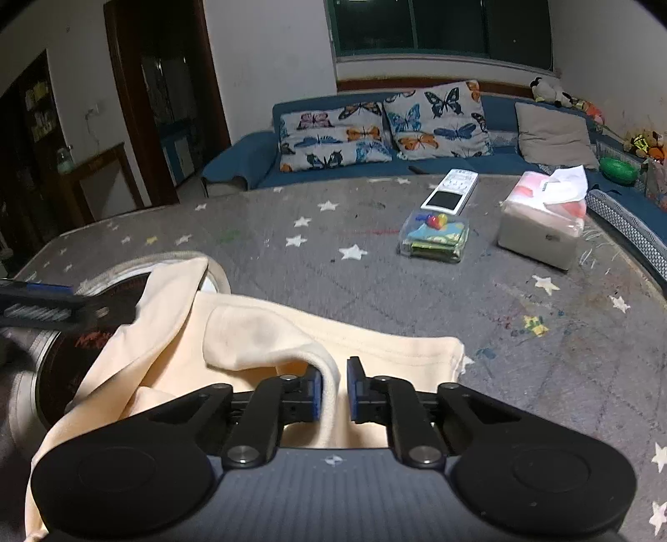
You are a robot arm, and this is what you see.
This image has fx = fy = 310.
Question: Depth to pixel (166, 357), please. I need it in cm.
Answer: approx. 22.5 cm

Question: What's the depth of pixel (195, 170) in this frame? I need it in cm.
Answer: approx. 323.4 cm

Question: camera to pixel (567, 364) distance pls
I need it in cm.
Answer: approx. 17.2 cm

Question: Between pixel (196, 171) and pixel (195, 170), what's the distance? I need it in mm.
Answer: approx. 24 mm

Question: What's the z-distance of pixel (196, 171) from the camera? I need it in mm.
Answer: approx. 3242 mm

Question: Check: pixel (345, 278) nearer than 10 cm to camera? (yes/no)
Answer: no

